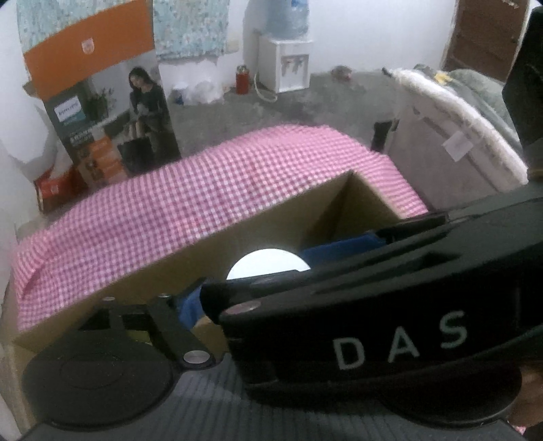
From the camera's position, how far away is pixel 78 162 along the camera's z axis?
0.73 meters

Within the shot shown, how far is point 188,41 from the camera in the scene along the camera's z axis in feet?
3.62

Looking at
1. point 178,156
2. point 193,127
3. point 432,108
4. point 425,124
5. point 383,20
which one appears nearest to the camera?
point 432,108

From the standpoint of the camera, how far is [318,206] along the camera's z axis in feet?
0.65

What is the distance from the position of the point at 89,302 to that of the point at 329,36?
189.7cm

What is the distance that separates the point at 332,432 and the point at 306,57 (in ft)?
5.32

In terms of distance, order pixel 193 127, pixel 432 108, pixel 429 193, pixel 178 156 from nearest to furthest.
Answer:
pixel 432 108 → pixel 429 193 → pixel 178 156 → pixel 193 127

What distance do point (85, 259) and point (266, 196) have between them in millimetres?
242

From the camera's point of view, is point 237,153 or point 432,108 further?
point 432,108

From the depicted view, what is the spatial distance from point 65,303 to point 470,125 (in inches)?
28.10

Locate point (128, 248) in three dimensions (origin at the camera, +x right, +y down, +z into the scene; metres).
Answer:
(-0.170, 0.028, 0.265)

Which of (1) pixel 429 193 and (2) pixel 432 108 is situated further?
(1) pixel 429 193

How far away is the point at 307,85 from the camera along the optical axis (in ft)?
4.74

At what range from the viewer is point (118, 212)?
0.875ft

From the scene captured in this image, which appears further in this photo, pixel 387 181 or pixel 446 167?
pixel 446 167

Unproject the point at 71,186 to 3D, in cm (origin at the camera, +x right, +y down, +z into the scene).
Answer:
(-87.2, -16.6, 83.5)

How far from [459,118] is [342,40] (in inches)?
59.51

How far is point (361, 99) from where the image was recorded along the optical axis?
1.43 meters

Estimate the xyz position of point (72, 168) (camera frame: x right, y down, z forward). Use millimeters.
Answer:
(-868, -247, 830)

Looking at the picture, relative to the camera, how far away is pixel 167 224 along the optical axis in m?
0.28

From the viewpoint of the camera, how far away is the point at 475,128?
36.0cm

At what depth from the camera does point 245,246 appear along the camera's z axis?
180 mm

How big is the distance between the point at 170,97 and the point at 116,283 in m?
1.50
